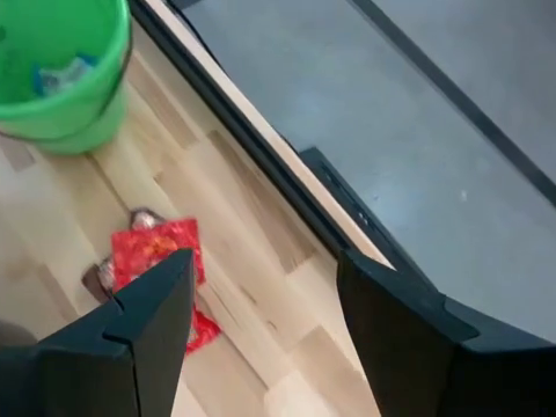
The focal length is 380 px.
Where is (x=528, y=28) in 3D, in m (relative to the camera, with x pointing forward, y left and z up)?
(1.728, -1.080, 0.781)

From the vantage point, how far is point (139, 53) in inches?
16.73

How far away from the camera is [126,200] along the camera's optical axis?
0.37 metres

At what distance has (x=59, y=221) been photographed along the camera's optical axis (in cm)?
35.4

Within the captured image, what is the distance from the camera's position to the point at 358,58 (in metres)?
1.54

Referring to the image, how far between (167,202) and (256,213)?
0.09m

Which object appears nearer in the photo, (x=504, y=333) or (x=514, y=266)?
(x=504, y=333)

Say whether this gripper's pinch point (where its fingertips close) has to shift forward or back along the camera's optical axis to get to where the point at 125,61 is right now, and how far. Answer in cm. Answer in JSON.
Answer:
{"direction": "forward", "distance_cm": 19.0}

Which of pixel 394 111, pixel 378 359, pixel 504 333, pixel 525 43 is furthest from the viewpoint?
pixel 525 43

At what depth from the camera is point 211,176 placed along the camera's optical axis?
0.39m

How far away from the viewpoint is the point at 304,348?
356 mm

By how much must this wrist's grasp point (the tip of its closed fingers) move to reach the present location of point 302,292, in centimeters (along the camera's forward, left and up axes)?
(26.2, -2.4, -6.4)

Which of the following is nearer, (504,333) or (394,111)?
(504,333)

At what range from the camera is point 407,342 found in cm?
7.4

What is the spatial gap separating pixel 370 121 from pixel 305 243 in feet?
3.85

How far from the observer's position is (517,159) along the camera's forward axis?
1.50 metres

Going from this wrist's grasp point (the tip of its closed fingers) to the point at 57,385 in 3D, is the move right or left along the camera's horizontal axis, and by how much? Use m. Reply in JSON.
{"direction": "left", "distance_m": 0.023}

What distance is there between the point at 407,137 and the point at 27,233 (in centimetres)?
135.8

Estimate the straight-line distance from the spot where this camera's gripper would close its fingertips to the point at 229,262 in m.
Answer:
0.27

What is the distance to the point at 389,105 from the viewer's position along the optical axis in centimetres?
148.9

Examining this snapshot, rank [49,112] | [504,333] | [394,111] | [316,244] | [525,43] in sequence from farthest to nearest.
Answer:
[525,43] → [394,111] → [316,244] → [49,112] → [504,333]

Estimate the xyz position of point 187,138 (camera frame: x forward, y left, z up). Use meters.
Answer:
(0.402, 0.099, 0.076)

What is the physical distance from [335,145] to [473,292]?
673 mm

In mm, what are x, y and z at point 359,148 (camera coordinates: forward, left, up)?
(1409, -293, 218)

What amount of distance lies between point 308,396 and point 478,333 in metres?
0.32

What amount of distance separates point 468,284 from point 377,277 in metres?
1.39

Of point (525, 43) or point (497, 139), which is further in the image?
point (525, 43)
